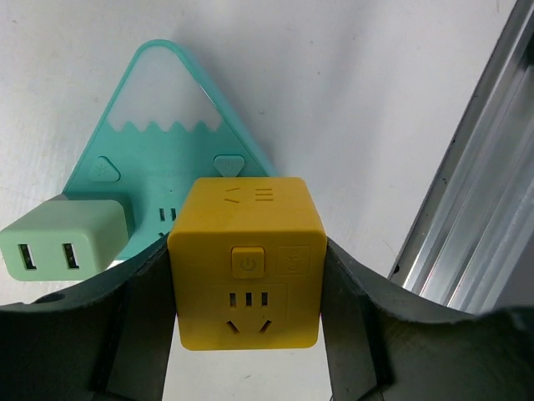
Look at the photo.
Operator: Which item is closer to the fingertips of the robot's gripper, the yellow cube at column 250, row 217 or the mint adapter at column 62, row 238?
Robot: the yellow cube
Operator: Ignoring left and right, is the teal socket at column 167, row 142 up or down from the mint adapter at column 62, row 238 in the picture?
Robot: up
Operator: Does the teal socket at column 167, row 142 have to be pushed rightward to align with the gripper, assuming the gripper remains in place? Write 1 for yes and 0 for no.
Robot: 1
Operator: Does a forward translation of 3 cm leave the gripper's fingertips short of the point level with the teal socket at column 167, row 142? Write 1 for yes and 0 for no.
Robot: 1
